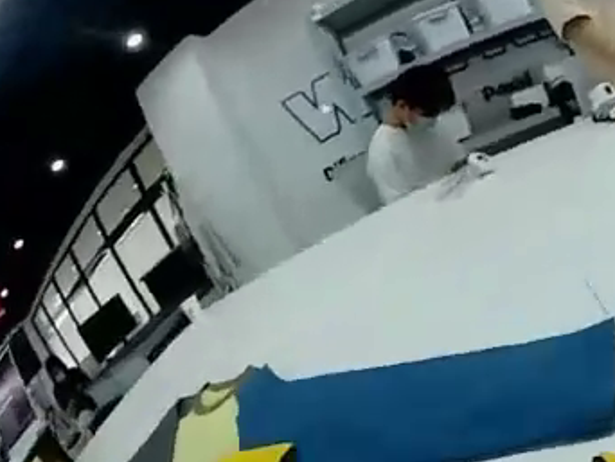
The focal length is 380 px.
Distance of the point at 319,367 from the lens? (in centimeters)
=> I'd say 40.1 cm.
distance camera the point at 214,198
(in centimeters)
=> Its depth is about 296.1 cm.
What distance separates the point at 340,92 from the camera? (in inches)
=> Roughly 106.3 in.
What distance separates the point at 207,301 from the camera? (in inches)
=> Roughly 114.8 in.
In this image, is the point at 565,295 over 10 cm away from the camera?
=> Yes.
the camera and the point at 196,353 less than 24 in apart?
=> No.
